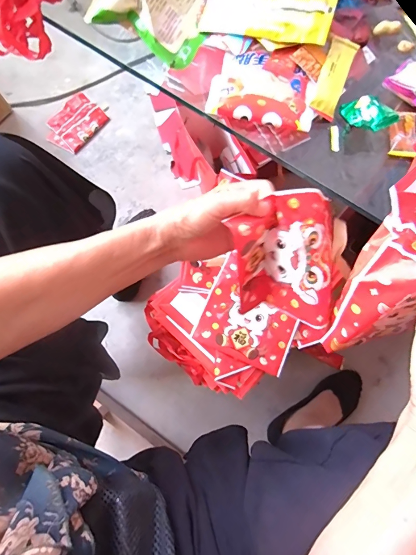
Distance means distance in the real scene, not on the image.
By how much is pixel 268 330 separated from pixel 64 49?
3.512 feet

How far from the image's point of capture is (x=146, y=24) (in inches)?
15.79

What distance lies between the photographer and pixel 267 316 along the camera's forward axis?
54.2cm

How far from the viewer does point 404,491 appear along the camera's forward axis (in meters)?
0.238

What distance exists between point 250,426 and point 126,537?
0.500 m

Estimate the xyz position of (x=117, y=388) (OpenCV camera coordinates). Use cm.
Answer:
(-20.1, 24.7, 75.1)

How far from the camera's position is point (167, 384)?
765mm

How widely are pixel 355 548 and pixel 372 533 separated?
0.016 m

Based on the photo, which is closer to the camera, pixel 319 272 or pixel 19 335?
pixel 19 335

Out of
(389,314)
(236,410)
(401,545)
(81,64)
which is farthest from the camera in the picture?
(81,64)

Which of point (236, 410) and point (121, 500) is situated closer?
point (121, 500)

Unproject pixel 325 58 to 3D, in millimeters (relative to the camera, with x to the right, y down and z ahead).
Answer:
(139, -260, 403)

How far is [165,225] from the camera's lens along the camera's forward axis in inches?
13.38

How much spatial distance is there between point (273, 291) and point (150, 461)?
26.6cm

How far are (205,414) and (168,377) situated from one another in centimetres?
11.7

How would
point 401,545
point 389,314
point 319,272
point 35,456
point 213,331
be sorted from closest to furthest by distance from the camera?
point 401,545
point 35,456
point 389,314
point 319,272
point 213,331

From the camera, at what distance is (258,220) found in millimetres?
336

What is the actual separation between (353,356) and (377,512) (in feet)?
1.883

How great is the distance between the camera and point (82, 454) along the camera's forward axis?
34.7 cm

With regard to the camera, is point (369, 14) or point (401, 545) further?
point (369, 14)

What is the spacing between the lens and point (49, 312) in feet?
1.004

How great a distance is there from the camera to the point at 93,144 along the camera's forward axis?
0.946 meters

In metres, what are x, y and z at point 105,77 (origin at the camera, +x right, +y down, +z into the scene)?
(-0.309, -0.602, 1.022)
